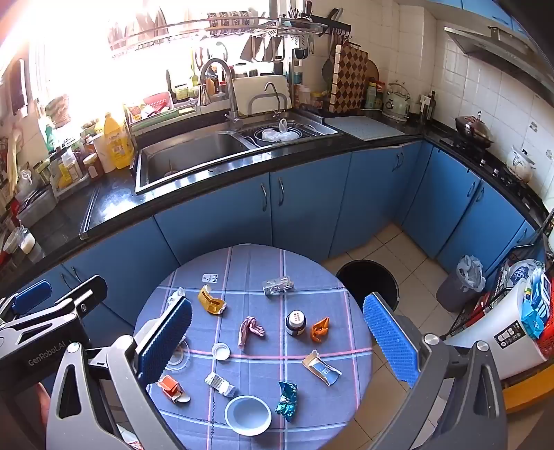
What's the z-distance of point (287, 109) from the camera?
99.1 cm
Work out how far point (251, 175) is from the camera's viewpoint.
62.3 cm
Need to know the nearer one: point (214, 362) or point (259, 127).
Point (214, 362)
